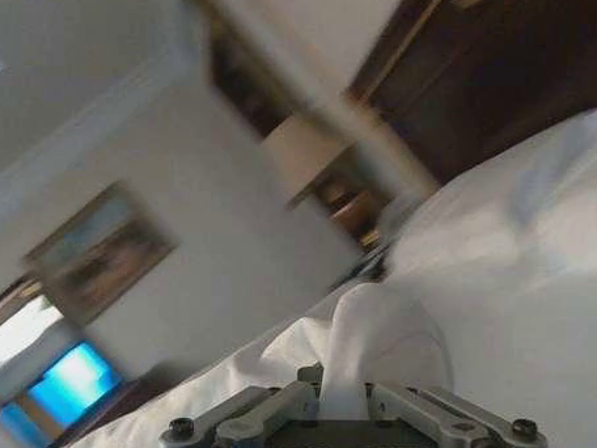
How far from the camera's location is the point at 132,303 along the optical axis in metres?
3.58

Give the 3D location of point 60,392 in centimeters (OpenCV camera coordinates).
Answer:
(-160.4, 114.0, 342.9)

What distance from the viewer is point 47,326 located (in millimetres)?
3505

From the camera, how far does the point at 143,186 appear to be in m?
3.79

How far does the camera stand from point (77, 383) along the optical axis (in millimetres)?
3437

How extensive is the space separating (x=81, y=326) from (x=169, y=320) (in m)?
0.59

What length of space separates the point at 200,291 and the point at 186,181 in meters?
0.83

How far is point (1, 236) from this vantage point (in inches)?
142.79

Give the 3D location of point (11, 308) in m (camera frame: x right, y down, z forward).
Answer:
(-1.958, 0.579, 3.503)

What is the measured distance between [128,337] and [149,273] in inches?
18.26

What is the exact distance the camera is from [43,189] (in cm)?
369.0

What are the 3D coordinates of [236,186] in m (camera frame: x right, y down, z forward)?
(-0.468, -0.279, 3.952)

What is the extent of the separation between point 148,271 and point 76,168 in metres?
0.92

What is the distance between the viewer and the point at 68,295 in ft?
11.67

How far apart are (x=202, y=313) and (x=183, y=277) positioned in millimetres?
292

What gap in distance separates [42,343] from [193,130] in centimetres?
184.6

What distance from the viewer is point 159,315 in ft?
11.79

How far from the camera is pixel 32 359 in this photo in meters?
3.46
